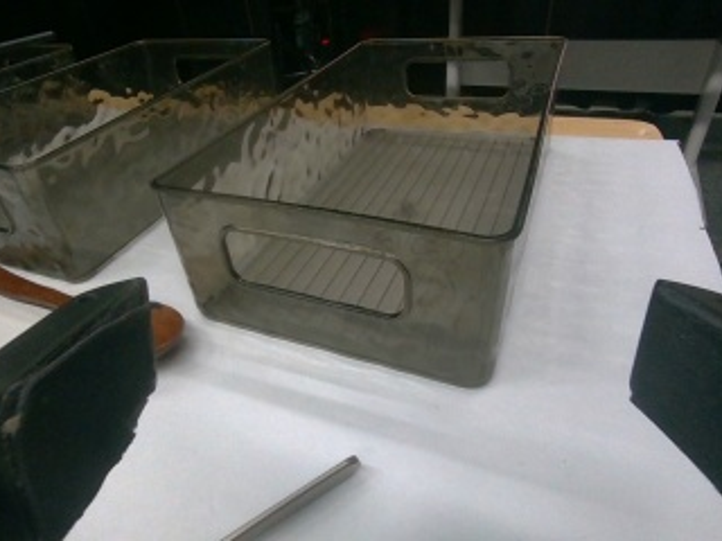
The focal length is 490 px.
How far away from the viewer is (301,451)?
0.186m

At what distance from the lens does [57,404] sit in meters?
0.063

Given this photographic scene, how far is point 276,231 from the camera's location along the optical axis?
0.629ft

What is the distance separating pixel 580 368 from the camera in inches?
8.29

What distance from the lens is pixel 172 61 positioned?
1.544 feet

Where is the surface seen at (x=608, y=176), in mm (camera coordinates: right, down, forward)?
(169, -64, 341)

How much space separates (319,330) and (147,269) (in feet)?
0.437

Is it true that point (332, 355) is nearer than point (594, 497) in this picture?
No

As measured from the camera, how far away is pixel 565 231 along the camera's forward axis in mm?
293

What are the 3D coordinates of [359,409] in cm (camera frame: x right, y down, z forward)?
(-0.1, 5.7, 20.0)

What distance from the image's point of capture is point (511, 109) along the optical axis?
0.386 metres

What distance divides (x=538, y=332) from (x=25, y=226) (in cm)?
27.4

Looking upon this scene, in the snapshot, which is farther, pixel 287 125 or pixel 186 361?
pixel 287 125

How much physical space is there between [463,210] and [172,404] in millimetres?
205

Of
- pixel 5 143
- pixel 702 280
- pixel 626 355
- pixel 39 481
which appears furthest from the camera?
pixel 5 143

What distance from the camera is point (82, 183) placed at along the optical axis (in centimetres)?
26.7

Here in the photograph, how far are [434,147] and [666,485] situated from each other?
0.287 meters

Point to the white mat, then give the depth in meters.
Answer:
(585, 339), 0.224 meters
